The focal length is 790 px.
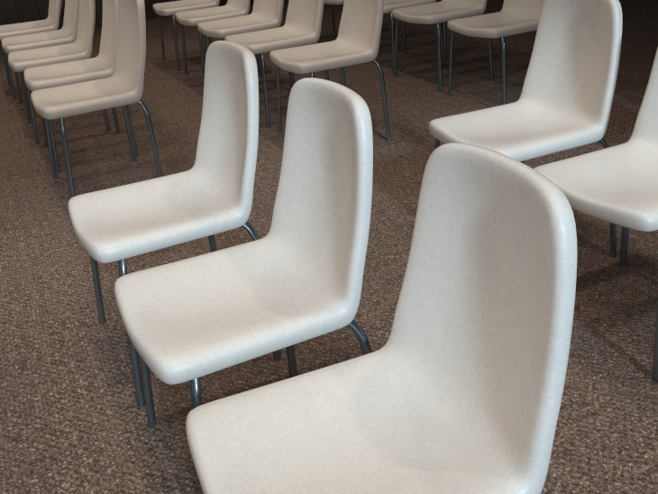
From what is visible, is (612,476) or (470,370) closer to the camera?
(470,370)

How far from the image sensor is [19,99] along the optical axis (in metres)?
5.39

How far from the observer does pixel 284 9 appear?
8.34m

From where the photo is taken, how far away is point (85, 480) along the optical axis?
198 centimetres

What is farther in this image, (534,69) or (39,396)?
(534,69)

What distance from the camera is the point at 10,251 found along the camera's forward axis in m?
3.19

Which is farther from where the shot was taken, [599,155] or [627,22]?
[627,22]

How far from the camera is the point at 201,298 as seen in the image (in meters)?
1.82

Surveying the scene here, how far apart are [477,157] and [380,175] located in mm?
2407

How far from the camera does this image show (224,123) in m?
2.39

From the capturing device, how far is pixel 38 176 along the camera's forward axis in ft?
13.1

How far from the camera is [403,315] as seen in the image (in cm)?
151

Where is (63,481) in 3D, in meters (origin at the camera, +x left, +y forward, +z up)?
(0.65, 1.98, -0.57)

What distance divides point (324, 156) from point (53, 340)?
48.7 inches

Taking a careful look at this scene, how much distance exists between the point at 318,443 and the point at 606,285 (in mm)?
1612

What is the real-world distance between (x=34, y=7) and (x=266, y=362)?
674 cm

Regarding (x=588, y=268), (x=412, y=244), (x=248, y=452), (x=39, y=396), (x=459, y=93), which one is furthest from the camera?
(x=459, y=93)

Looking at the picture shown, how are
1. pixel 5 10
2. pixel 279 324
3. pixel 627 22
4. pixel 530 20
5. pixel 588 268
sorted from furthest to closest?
pixel 5 10 → pixel 627 22 → pixel 530 20 → pixel 588 268 → pixel 279 324

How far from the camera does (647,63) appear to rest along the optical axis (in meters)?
5.20

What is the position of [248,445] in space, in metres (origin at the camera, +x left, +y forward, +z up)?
(0.13, 1.35, -0.32)

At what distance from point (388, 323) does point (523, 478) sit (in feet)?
4.34

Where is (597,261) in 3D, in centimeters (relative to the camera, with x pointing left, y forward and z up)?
(-93, 281, -5)

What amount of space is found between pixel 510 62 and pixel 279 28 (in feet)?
5.72
